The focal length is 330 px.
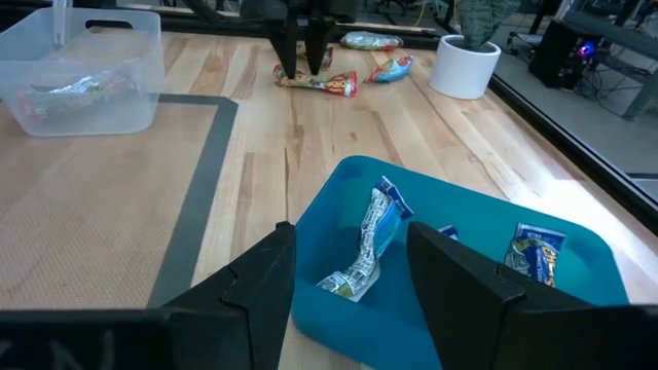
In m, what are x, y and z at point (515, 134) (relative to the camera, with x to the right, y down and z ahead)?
(0.265, -0.070, 0.465)

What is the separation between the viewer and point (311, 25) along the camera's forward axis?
1.583ft

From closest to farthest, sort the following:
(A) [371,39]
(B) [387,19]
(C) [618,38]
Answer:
1. (A) [371,39]
2. (C) [618,38]
3. (B) [387,19]

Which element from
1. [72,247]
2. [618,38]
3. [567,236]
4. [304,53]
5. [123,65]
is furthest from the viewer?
[618,38]

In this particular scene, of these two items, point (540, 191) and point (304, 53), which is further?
point (304, 53)

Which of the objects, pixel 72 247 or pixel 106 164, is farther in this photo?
pixel 106 164

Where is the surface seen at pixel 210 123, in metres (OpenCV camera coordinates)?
(-0.140, -0.073, 0.403)

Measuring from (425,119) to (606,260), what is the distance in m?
0.31

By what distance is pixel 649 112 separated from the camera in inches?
111.54

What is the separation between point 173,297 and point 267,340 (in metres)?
0.18

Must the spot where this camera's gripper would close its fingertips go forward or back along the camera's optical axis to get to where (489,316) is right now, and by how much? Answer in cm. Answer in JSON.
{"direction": "back", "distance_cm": 4.6}

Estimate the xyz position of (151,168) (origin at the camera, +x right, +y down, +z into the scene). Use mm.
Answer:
(-172, -16, 328)

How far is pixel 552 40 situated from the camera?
305.4 centimetres

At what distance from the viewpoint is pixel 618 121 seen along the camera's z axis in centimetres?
263.6

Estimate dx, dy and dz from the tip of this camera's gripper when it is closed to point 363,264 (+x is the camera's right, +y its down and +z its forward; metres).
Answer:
(0.014, 0.034, 0.110)

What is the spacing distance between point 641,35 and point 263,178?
351.1 centimetres

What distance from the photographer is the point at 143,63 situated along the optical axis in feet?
1.08

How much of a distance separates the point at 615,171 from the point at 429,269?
41.8cm

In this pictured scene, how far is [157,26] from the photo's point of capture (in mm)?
439

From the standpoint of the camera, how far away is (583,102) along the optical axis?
9.497 feet

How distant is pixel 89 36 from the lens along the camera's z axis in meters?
0.58

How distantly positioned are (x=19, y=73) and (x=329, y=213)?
0.31 metres

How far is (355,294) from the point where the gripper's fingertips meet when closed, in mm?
110

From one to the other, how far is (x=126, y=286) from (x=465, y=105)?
0.50 metres

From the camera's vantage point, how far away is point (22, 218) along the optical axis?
26.4 centimetres

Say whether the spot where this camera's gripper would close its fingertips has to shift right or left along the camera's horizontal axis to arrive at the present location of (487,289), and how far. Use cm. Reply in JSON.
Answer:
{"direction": "right", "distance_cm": 2.1}

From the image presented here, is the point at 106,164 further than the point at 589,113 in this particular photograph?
No
